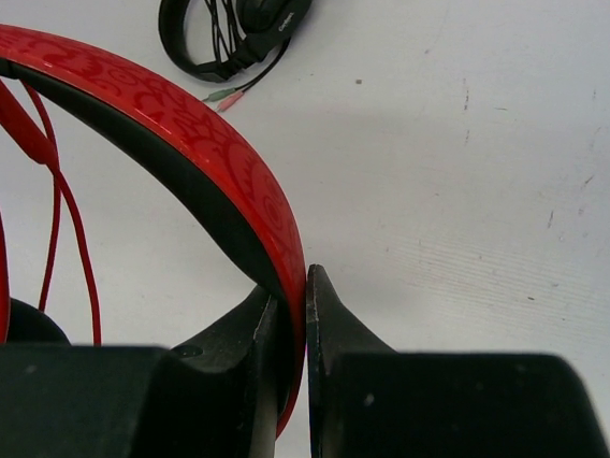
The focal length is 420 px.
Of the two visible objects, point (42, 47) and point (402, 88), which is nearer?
point (42, 47)

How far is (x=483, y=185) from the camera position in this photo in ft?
1.23

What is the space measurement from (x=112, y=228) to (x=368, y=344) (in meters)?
0.50

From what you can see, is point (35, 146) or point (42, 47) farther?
point (35, 146)

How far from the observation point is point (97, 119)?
92 millimetres

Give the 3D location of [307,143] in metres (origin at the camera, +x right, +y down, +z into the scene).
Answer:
(0.003, -0.090, 0.446)

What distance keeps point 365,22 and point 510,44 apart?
5.95 inches

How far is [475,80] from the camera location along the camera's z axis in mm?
396

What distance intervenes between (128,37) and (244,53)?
0.750 feet

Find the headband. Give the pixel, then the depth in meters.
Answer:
(192, 126), 0.097 meters

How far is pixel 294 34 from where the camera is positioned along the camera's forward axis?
48.1 centimetres

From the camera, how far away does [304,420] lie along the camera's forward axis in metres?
0.39

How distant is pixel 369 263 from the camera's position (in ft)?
1.30

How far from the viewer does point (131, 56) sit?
22.33 inches

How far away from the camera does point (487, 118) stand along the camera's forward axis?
0.39 m

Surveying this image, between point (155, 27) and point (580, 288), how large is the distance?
0.58 metres

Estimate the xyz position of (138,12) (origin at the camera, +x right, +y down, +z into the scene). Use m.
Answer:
(-0.230, -0.298, 0.580)

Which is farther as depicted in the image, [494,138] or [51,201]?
[51,201]
